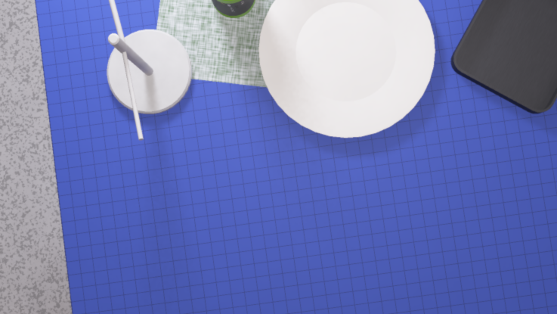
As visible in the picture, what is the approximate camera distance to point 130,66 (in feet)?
3.93

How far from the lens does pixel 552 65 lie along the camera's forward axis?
1200 millimetres

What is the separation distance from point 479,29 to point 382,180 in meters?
0.27

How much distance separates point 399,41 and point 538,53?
0.21 metres

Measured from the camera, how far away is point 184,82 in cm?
119.6

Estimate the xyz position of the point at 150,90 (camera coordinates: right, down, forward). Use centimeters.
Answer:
(-19.4, -10.0, 119.6)

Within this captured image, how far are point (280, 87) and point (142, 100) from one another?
20.9cm

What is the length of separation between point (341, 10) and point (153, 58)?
295mm

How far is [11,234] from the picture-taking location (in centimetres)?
210.9

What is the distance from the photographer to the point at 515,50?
1.20m

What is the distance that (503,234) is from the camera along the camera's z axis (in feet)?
3.91

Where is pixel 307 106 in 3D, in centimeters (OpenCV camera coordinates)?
(4.3, -7.6, 119.4)

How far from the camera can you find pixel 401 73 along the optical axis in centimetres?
119.7

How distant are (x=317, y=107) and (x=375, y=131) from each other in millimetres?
94

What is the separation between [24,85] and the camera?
2.13 metres

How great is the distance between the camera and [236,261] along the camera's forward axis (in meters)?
1.20

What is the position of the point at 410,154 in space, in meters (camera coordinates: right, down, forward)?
(0.199, -0.003, 1.199)
